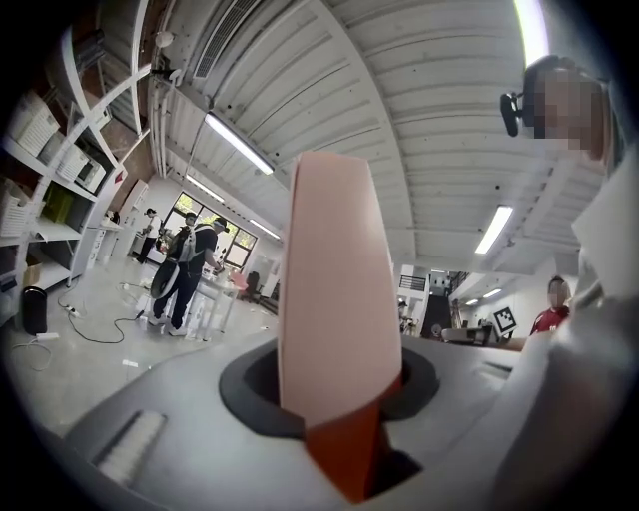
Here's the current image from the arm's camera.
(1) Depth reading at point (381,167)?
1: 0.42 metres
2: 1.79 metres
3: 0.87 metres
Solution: 2: 1.79 metres
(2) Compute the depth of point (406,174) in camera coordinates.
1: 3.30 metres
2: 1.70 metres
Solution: 2: 1.70 metres
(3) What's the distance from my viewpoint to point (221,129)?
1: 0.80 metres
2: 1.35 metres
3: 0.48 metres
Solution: 2: 1.35 metres
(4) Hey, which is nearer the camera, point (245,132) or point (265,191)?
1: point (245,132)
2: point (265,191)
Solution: 1: point (245,132)
